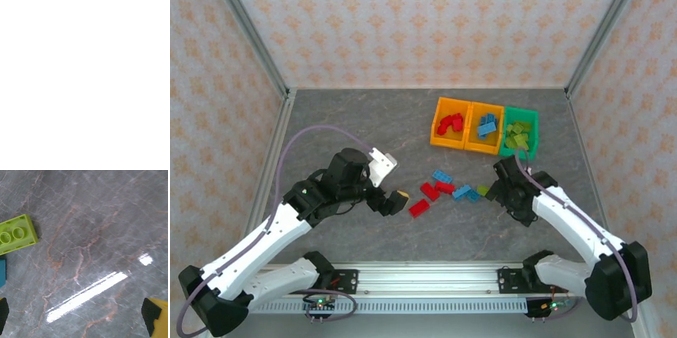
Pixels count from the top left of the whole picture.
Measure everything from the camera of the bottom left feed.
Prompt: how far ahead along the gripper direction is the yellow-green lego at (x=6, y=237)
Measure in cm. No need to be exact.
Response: 7 centimeters.

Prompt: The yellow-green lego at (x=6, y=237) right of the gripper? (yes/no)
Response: No.

